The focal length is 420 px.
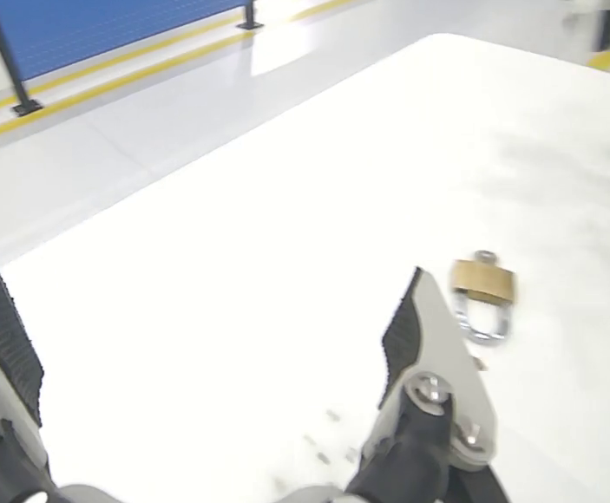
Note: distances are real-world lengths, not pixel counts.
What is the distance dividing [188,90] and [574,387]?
1.996 m

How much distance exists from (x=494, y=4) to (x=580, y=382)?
3.145 m

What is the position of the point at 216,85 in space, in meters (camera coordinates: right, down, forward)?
(-0.425, -0.819, 1.994)

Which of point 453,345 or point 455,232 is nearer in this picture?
point 453,345

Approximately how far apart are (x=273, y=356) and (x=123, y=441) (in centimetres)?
12.0

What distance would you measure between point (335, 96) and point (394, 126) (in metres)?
0.104

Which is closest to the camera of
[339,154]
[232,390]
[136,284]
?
[232,390]

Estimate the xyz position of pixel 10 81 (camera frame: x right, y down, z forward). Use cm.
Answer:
(-133.1, -79.5, 164.5)

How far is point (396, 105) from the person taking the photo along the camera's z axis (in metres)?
0.584

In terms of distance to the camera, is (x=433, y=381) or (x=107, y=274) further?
(x=107, y=274)

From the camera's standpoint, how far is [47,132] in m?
1.649

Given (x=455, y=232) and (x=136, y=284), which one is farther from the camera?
(x=455, y=232)

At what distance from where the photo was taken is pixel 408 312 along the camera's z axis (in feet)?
0.393

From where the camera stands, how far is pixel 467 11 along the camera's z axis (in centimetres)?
272.2

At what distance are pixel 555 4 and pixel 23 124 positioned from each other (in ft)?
10.549

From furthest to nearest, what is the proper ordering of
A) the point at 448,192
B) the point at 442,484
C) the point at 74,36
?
the point at 74,36, the point at 448,192, the point at 442,484

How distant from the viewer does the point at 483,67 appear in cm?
66.9

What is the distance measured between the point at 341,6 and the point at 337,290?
2.942 meters

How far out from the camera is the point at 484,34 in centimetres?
248.0

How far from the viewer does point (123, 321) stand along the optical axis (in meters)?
0.317

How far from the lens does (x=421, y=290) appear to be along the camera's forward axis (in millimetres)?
123

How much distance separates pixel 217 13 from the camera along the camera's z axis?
2.314 metres

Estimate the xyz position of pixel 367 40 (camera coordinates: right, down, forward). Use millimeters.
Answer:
(344, -1170, 2399)
